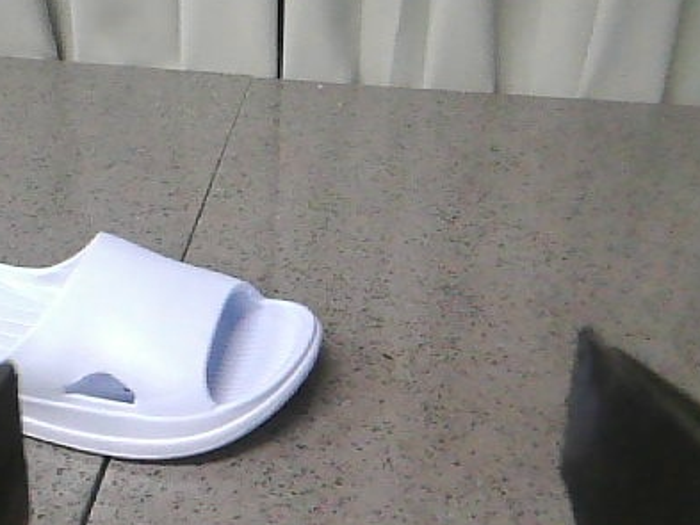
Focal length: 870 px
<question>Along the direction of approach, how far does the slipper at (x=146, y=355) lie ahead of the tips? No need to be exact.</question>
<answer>25 cm</answer>
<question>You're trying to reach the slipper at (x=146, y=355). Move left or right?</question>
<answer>left</answer>
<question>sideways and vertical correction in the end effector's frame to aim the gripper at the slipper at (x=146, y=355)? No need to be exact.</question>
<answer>left by 6 cm / down by 14 cm</answer>
